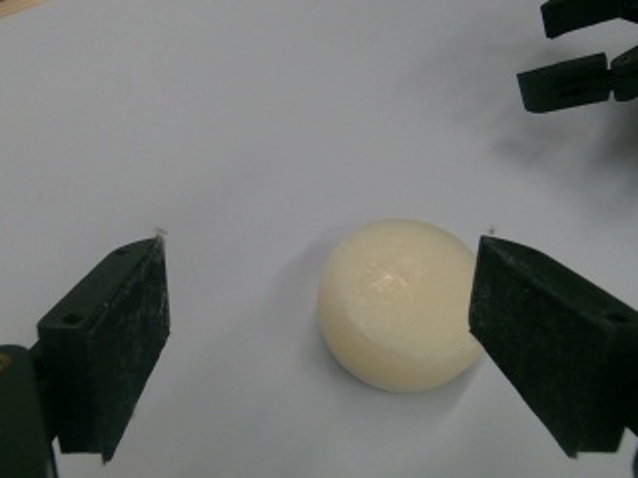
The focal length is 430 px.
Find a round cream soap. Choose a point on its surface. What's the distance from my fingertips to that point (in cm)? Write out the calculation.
Where the fingertips would meet: pixel (312, 267), depth: about 11.4 cm
Round cream soap: pixel (399, 303), depth: about 15.4 cm
Ahead = object depth - fingertip depth = 15.4 - 11.4 = 4.0 cm
Right of the fingertips: about 3.5 cm
Down from the fingertips: about 1.5 cm
Straight-line distance = sqrt(ahead^2 + right^2 + down^2) = sqrt(4.0^2 + 3.5^2 + 1.5^2) = 5.5 cm
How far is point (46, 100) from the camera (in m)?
0.276
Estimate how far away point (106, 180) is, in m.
0.236
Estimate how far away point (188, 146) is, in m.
0.252
